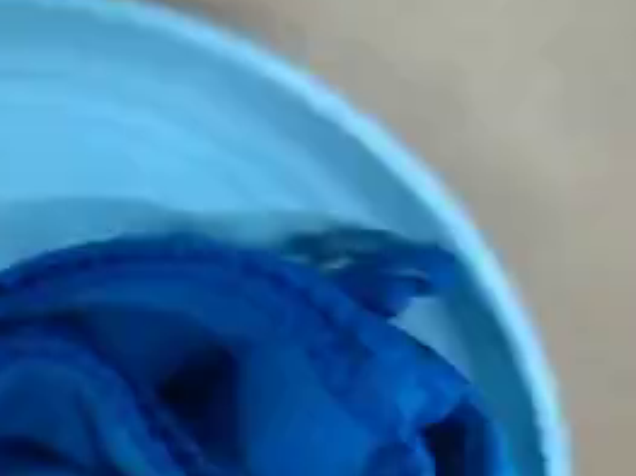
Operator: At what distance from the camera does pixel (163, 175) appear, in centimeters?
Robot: Approximately 15.2 cm
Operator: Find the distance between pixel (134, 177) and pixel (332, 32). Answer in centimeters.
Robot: Approximately 4.2 cm
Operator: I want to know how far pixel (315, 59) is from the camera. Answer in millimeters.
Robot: Approximately 162 mm
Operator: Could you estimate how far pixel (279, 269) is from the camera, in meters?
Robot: Approximately 0.145 m
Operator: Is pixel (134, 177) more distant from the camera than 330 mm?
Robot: No
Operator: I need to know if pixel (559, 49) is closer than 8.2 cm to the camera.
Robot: No
